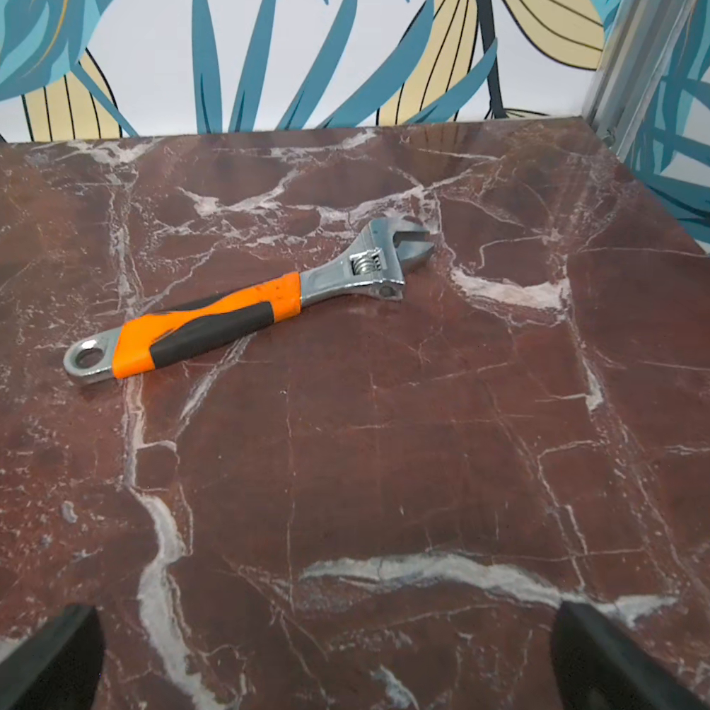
(1) If a hand at the photo's centre retreats from the orange-and-black handle seen at [168, 336], does it go left or right?
Solution: right
(2) Where would you grab the orange-and-black handle seen at [168, 336], its right or left side, to pull it out toward the nearest side edge of the image?
Solution: left
